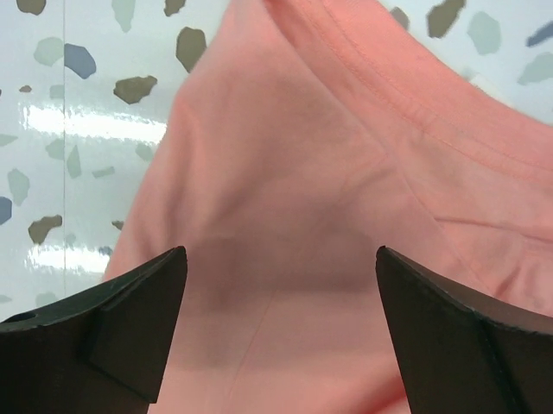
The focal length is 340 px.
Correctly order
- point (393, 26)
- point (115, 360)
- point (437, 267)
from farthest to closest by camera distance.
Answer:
point (437, 267) > point (393, 26) > point (115, 360)

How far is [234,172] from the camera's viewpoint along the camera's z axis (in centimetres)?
15.7

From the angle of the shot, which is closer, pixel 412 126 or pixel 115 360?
pixel 115 360

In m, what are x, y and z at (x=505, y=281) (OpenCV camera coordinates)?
(0.115, 0.036, 0.174)

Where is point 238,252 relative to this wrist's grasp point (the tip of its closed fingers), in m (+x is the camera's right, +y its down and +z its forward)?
(-0.021, 0.002, 0.016)

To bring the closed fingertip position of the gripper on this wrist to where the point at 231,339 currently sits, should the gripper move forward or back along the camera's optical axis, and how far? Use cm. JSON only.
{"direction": "forward", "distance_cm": 2.7}

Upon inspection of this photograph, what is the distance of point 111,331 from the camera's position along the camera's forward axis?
0.274ft

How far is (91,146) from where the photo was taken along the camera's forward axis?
15.3 cm

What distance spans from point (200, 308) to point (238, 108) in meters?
0.100

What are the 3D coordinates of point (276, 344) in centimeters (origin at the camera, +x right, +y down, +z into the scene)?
(-0.4, 6.9, 17.8)

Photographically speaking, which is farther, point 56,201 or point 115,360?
point 56,201

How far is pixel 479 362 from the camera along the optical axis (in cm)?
7.0

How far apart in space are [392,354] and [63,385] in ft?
0.524

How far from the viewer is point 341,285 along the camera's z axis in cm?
17.2

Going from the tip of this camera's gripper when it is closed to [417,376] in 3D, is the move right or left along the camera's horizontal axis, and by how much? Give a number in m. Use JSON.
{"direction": "right", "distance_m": 0.042}

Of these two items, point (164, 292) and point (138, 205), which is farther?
point (138, 205)

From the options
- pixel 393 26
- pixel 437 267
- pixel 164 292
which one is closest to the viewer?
pixel 164 292

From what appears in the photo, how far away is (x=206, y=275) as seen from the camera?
16.8 cm

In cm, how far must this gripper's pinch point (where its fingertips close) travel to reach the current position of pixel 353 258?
4.1

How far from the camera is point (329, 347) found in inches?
7.07

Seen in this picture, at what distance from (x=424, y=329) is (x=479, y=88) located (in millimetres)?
117

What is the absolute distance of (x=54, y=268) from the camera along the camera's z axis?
0.165 metres

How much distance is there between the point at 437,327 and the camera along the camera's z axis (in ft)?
0.293

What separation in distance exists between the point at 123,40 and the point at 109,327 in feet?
0.399

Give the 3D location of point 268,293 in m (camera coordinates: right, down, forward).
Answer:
(-0.008, 0.041, 0.171)

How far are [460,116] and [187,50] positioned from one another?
126 mm

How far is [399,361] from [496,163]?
4.19 inches
